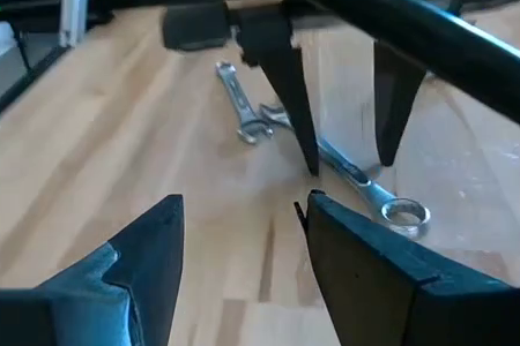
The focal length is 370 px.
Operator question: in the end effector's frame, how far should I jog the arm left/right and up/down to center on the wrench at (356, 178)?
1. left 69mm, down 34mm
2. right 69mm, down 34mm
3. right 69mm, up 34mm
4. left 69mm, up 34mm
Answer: 2
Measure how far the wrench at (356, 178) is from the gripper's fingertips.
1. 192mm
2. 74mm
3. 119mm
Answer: 3
